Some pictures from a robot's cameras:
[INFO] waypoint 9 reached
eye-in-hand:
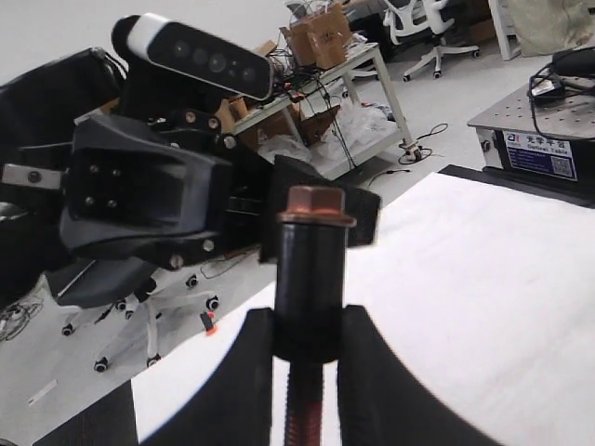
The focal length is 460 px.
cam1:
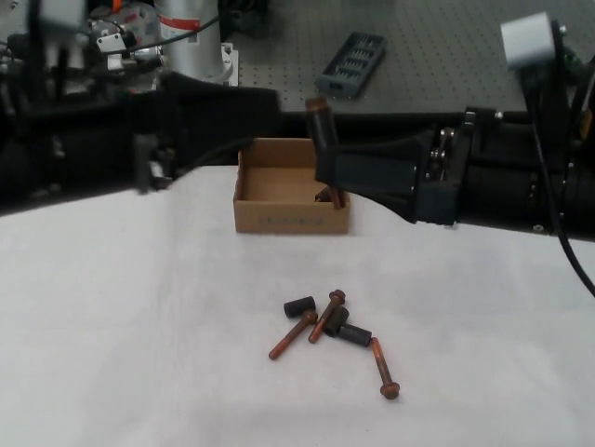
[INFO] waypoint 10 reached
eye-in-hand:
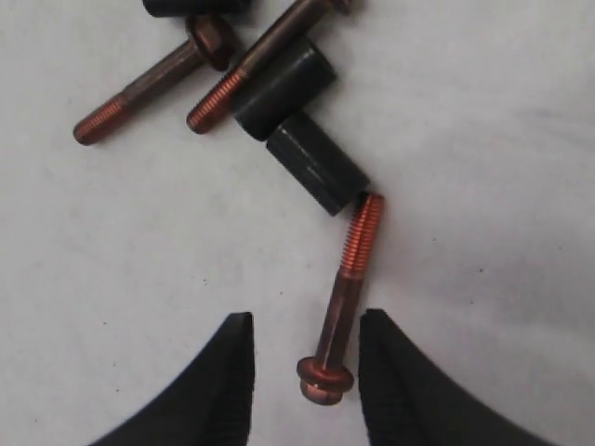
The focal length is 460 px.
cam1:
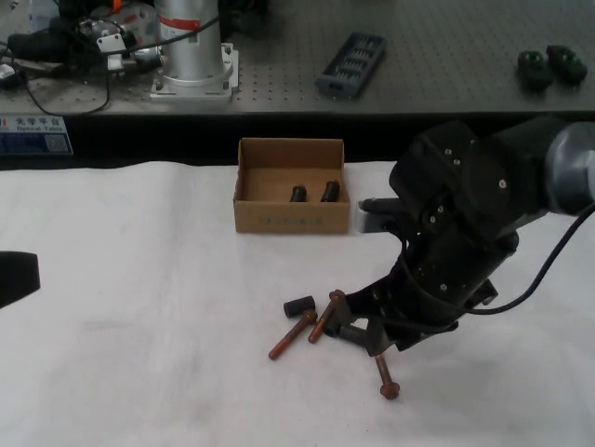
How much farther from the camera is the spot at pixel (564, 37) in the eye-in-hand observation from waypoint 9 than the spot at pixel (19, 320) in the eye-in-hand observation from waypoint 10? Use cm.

299.9 centimeters

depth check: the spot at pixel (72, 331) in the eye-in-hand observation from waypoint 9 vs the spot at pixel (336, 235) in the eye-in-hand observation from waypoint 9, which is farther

The spot at pixel (72, 331) in the eye-in-hand observation from waypoint 9

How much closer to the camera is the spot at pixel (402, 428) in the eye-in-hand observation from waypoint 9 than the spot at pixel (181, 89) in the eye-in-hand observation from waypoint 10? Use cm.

10.4 centimeters

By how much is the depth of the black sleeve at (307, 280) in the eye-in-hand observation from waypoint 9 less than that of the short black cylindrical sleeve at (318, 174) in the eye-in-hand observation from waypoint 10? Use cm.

3.5 centimeters

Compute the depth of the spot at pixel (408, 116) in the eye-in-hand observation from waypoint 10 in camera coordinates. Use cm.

15.5 centimeters

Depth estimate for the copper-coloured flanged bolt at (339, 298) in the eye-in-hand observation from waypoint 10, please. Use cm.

15.6 centimeters

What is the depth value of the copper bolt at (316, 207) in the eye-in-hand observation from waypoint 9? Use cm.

11.4 centimeters

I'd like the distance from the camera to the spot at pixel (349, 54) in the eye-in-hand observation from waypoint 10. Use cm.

15.7 centimeters

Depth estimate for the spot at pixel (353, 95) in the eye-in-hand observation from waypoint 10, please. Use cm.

15.8 centimeters

